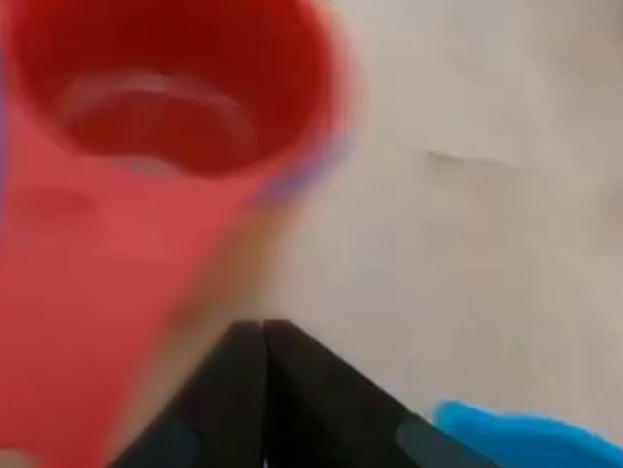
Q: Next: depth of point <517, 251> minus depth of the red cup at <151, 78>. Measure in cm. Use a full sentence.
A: The front-to-back separation from the red cup at <151, 78> back to point <517, 251> is 4.7 cm.
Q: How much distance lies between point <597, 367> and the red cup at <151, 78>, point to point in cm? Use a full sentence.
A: The straight-line distance between point <597, 367> and the red cup at <151, 78> is 14.0 cm.
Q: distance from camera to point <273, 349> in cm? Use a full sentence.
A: Point <273, 349> is at a depth of 9.4 cm.
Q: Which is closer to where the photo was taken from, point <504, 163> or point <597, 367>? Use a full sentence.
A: Between point <597, 367> and point <504, 163>, the nearer to the camera turns out to be point <597, 367>.
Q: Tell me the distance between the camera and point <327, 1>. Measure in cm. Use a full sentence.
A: From the viewpoint of this photo, point <327, 1> is 26.0 cm away.
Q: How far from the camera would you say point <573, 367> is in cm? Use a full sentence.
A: From the look of it, point <573, 367> is 20.5 cm from the camera.
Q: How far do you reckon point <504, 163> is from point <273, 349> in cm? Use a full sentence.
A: Point <273, 349> lies at a distance from point <504, 163> of about 16.4 cm.
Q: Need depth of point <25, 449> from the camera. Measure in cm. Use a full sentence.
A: Seen from the camera, point <25, 449> lies at a depth of 10.0 cm.
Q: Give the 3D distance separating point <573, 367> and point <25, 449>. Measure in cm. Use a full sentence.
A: The segment joining point <573, 367> and point <25, 449> has a length of 15.2 cm.
